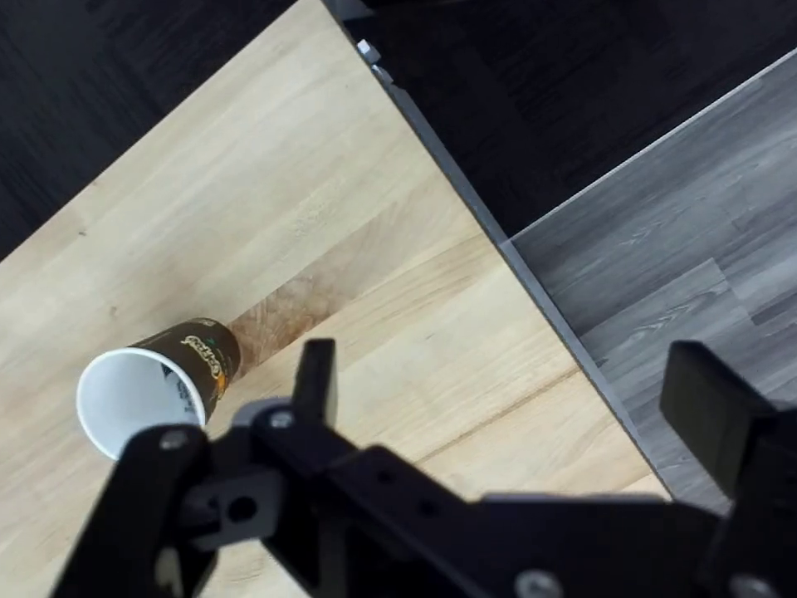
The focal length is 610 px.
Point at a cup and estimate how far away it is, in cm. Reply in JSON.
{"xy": [157, 380], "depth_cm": 48.4}
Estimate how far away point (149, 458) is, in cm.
10.1
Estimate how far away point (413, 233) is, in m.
0.459
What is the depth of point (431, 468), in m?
0.513
